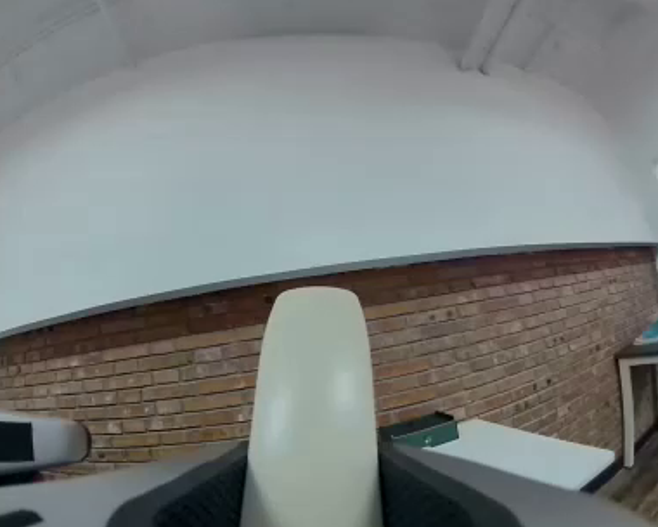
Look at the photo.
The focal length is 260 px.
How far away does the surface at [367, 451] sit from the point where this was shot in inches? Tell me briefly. Depth: 3.3 inches.
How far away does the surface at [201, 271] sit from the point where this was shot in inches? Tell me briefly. Depth: 34.2 inches.
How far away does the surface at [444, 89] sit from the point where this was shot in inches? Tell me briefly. Depth: 58.2 inches.
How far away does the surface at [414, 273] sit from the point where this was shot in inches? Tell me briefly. Depth: 43.7 inches.
